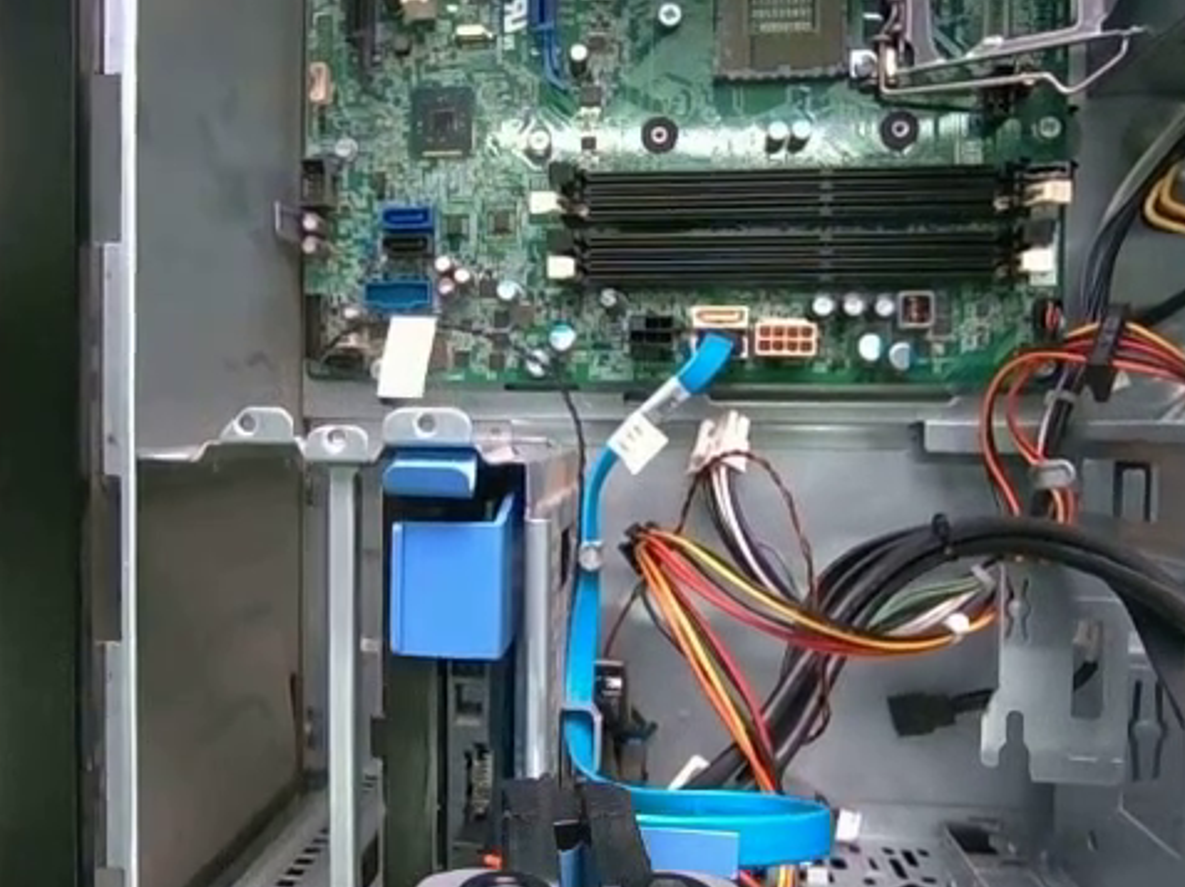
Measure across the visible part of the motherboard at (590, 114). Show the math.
Real size ≈ 24.5 cm
Edges: (306, 114), (1069, 114)
Size in pixels = 1069 - 306 = 763 px
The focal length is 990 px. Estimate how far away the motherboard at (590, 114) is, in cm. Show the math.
Distance from the camera = focal length · real size / size in pixels = 990 · 24.5 / 763 = 31.8 cm
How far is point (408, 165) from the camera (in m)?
0.33
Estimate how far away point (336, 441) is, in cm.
19.4
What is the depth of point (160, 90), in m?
0.25
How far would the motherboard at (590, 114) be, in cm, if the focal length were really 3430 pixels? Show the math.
Distance from the camera = focal length · real size / size in pixels = 3430 · 24.5 / 763 = 110.1 cm
